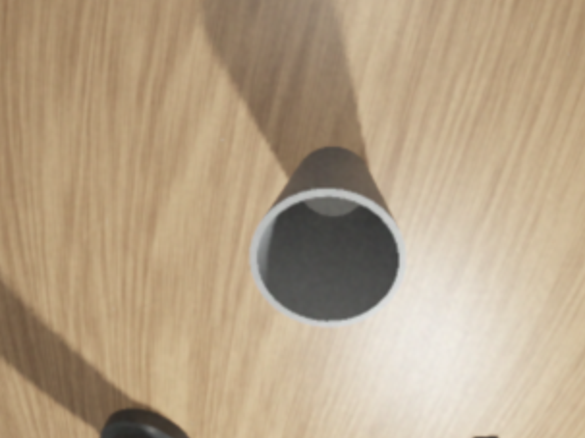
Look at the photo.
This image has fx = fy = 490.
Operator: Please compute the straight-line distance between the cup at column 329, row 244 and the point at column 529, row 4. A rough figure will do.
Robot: That's roughly 7 inches.
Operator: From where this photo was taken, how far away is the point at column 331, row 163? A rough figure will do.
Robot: Its depth is about 9 inches.
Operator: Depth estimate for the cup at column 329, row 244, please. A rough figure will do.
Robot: It's 11 inches away.
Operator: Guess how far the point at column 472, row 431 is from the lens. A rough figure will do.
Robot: It's 15 inches away.
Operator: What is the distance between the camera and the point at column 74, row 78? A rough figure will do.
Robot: 11 inches from the camera.
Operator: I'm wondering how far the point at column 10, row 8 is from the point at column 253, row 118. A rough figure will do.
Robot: I get 7 inches.
